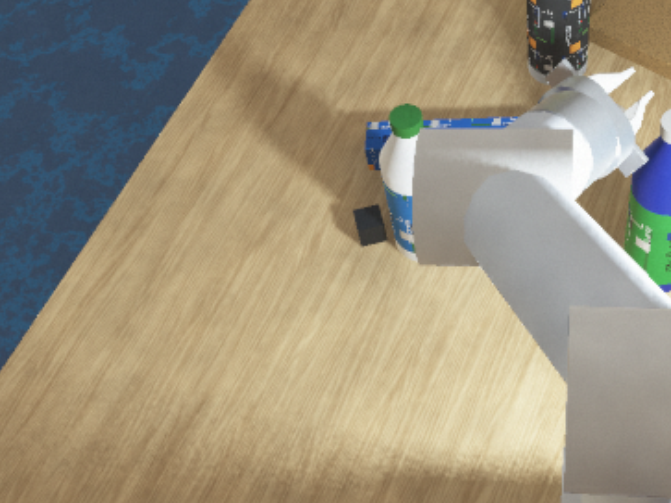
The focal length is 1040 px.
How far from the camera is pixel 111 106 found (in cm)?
218.1

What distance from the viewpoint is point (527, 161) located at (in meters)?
0.606

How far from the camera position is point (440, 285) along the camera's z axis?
1061mm

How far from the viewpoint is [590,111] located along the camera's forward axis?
694 mm

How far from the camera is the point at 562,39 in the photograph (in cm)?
113.2

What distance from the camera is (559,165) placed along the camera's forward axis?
601 mm

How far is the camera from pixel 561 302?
1.651 ft

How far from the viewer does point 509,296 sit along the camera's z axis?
21.92 inches

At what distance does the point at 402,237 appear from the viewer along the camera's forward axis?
1060 millimetres
